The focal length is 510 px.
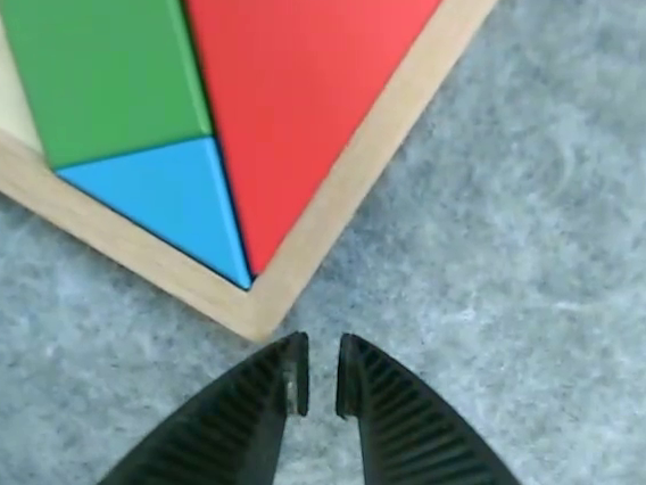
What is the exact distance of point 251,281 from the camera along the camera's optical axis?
11.7 cm

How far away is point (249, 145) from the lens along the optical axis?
0.110 meters

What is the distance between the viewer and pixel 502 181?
120 millimetres

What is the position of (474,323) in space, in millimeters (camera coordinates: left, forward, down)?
(-38, 127, 20)

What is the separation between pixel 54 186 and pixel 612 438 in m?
0.151

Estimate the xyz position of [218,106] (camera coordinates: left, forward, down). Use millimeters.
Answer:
(22, 108, -28)

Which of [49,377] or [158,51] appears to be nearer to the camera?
[158,51]

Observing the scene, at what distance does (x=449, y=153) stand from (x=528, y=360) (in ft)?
0.185

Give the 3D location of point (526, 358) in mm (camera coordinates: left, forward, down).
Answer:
(-52, 129, 29)

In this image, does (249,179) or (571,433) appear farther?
(571,433)

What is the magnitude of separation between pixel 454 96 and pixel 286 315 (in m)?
0.065

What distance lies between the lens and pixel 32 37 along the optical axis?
4.13 inches

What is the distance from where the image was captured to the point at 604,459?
13.5 cm

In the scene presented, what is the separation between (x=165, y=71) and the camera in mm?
106

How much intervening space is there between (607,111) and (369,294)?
0.070 m

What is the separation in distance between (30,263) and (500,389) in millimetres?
119

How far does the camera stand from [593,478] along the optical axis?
136 mm

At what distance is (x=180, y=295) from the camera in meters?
0.118

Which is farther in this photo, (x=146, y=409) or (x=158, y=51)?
(x=146, y=409)

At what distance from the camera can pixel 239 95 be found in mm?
108

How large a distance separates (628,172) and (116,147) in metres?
0.116
